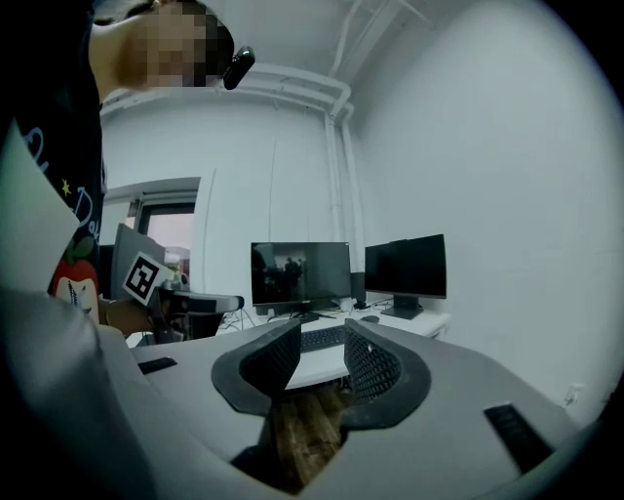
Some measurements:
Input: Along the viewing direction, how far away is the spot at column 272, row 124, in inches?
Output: Estimated at 47.5 in.
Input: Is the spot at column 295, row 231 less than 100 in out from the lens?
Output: yes
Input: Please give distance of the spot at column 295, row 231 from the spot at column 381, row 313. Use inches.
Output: About 32.8 in.
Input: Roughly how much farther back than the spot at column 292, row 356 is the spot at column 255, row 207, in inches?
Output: Close to 38.0 in.
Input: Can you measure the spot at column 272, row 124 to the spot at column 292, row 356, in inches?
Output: roughly 70.6 in
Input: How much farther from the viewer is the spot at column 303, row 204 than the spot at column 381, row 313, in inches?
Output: About 14.9 in further away.
